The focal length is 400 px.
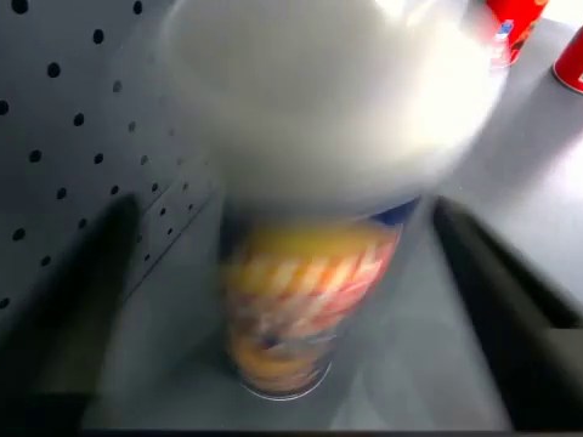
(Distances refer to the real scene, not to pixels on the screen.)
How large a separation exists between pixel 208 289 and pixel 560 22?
1.608 feet

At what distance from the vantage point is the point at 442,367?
0.24 meters

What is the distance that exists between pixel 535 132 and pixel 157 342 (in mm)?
362

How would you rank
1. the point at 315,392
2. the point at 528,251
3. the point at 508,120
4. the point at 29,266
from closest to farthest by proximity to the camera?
the point at 29,266, the point at 315,392, the point at 528,251, the point at 508,120

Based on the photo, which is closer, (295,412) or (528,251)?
(295,412)

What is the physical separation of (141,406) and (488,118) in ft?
1.22

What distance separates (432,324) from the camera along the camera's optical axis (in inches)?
10.27

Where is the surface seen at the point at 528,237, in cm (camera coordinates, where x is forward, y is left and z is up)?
(30.3, -17.3, -1.4)

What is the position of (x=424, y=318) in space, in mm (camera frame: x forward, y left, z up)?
(263, -86, -65)

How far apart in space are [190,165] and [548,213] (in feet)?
0.89

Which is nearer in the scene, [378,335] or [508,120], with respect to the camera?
[378,335]

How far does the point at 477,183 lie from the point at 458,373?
0.16 m

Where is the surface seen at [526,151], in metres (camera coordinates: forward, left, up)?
(0.357, -0.201, 0.057)

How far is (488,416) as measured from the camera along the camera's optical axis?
0.752 ft

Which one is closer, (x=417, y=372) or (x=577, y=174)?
(x=417, y=372)

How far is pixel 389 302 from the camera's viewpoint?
269mm

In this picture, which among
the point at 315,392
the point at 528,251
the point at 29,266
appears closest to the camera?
the point at 29,266

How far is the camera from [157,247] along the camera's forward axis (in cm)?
28.0

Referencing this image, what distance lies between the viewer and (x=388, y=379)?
9.46 inches

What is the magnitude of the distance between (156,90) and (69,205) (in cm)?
8.1

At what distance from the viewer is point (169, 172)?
0.27 metres

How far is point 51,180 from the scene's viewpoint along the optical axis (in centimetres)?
18.5

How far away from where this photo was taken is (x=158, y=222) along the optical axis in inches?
10.77
